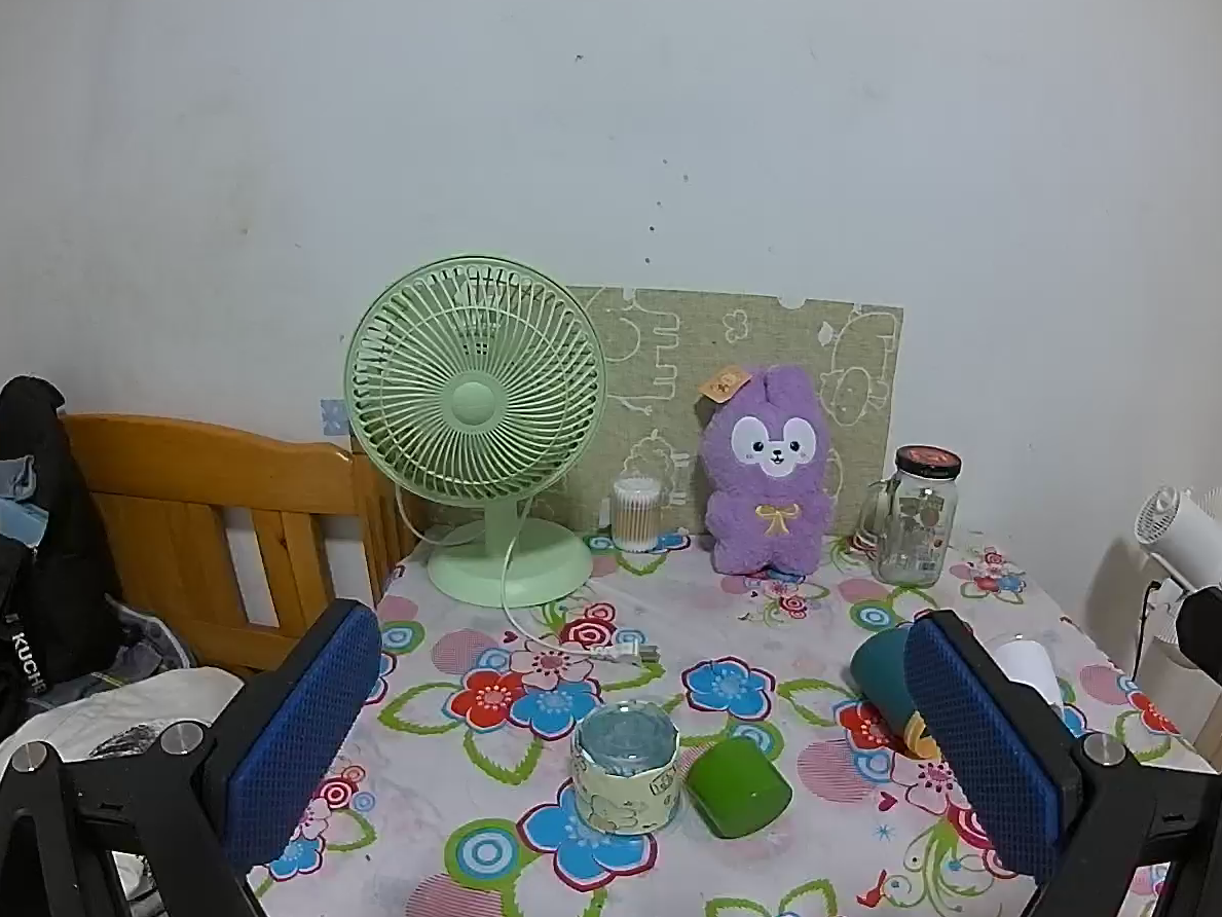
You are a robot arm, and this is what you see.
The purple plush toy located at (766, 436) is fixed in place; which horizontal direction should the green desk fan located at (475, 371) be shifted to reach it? right
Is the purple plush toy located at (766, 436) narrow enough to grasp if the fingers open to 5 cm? No.
